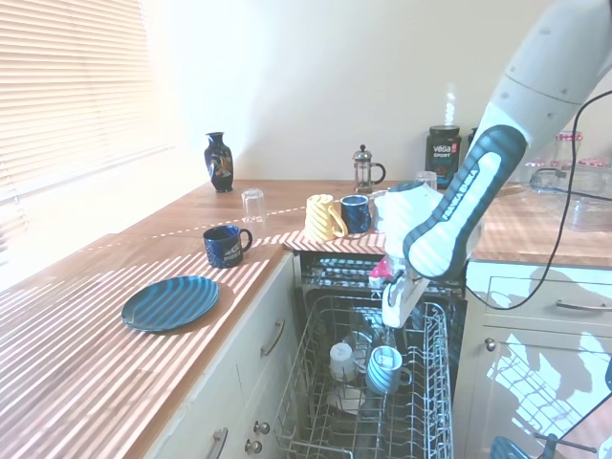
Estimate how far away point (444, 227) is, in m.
0.57
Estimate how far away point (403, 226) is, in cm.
69.2
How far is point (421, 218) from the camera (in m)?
0.69
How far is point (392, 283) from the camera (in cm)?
70.1
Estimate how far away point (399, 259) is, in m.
0.72
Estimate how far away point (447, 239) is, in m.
0.57
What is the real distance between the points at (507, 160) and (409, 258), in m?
0.20
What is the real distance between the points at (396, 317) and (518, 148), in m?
0.36
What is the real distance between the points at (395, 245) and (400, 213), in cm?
6.7
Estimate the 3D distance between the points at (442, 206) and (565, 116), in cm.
19.1
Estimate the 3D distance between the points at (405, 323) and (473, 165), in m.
0.37
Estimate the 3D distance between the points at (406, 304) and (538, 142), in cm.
36.5
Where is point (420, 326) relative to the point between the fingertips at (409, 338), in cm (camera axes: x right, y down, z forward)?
3.0, -1.9, 2.2
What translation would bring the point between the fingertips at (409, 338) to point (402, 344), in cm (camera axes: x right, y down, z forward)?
-2.8, 0.1, -4.6
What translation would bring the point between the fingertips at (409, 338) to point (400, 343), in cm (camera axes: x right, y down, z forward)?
-3.2, -0.1, -4.5
